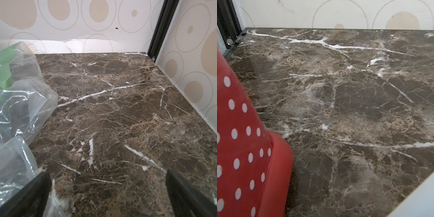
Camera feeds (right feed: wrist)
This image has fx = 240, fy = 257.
Is the point at [315, 97] farther from the camera than the point at [227, 67]? True or false?
Answer:
True
Depth of the point at [377, 110] minus depth of the point at [228, 110]?
Answer:
Roughly 140 mm
Say how far the point at [377, 110] is from the point at [416, 68].
Answer:
Roughly 92 mm
What's the depth to the point at [416, 68]?
Answer:
Roughly 326 mm
the depth at the point at [284, 76]?
Answer:
Roughly 336 mm
